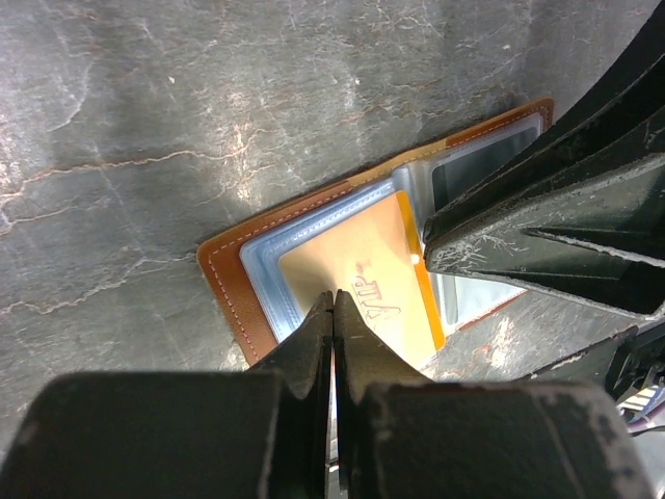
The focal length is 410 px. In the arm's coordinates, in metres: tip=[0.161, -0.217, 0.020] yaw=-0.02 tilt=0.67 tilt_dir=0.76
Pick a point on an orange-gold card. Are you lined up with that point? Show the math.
Orange-gold card: pixel (368, 257)
Where the gripper would land if it went straight down: (316, 288)
Gap right in the image ≈ 0.019 m
Gap up in the image ≈ 0.012 m
Image right, in the arm's axes = (cos(yaw), sin(yaw)) = (cos(-0.02), sin(-0.02)) = (1.000, -0.020)
Image up, in the arm's axes = (-sin(yaw), cos(yaw)) = (0.020, 1.000)
Move = gap right · image right + gap up · image up = 0.019 · (1.000, -0.020) + 0.012 · (0.020, 1.000) = (0.019, 0.012) m
New position = tip + move = (0.161, -0.217) + (0.019, 0.012) = (0.180, -0.205) m
Distance to move = √(0.019² + 0.012²) = 0.022 m
Lined up (within 0.02 m)? 0.022 ≥ 0.02, so no
